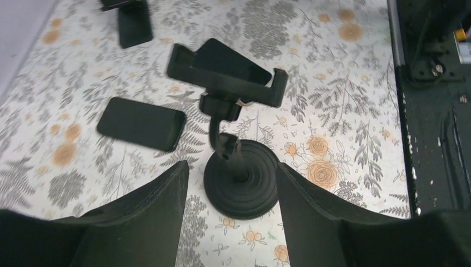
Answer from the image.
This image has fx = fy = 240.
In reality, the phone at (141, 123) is 7.0 centimetres wide.
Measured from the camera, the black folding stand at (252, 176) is 32.7 centimetres away.
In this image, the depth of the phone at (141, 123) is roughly 39.0 centimetres.
